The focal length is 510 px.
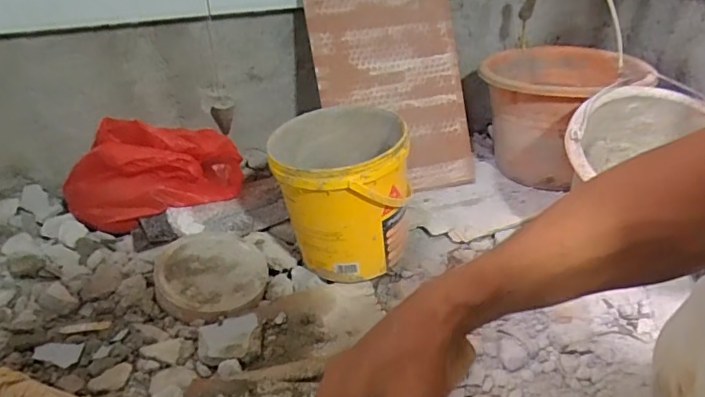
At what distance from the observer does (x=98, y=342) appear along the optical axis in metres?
0.636

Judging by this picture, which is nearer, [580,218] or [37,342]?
[580,218]

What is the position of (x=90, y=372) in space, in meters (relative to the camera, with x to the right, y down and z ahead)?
(-0.303, 0.201, 0.592)

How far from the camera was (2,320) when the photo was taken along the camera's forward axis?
62.6 centimetres

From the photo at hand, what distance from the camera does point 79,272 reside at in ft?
2.553

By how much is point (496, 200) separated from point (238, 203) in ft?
1.481

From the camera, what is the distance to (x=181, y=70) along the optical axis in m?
0.913

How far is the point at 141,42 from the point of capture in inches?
34.06

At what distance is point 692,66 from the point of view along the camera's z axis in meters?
1.038

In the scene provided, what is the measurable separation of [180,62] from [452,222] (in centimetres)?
54.9

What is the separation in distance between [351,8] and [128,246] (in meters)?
0.539

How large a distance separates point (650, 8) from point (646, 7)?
0.052 ft

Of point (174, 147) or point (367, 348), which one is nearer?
point (367, 348)

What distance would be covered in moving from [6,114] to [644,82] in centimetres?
103.8

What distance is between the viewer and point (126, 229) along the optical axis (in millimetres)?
861

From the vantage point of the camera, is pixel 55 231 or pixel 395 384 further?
pixel 55 231

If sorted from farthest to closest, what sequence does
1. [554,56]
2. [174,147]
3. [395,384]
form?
[554,56] > [174,147] > [395,384]

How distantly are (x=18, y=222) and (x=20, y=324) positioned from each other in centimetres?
31.5

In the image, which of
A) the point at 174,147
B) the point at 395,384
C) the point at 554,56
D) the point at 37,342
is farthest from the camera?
the point at 554,56

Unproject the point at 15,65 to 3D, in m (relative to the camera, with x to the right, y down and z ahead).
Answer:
(-0.544, -0.215, 0.825)

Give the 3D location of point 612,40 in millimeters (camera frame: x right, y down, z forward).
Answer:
(603, -366, 1188)

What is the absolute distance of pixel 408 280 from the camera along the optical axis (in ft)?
2.530

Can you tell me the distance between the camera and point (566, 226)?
0.333 m
